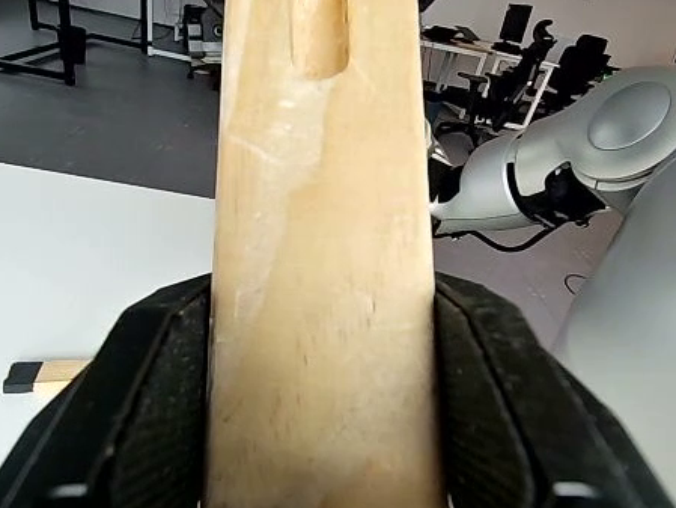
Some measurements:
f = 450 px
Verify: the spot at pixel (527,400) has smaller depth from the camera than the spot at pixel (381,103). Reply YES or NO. YES.
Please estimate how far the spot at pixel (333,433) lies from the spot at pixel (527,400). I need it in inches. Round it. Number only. 1
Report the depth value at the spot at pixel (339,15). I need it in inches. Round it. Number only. 4
